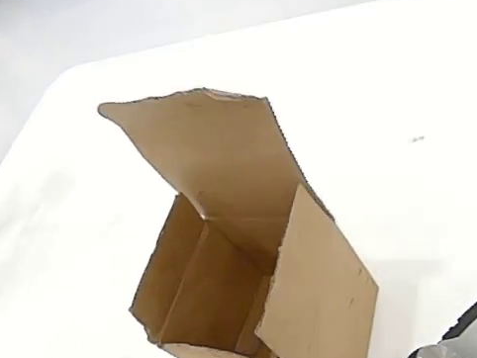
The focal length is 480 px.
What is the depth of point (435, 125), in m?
0.317
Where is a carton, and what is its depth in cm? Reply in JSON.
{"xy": [243, 272], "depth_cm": 31.5}
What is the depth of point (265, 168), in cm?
22.0
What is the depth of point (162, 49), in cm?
59.6
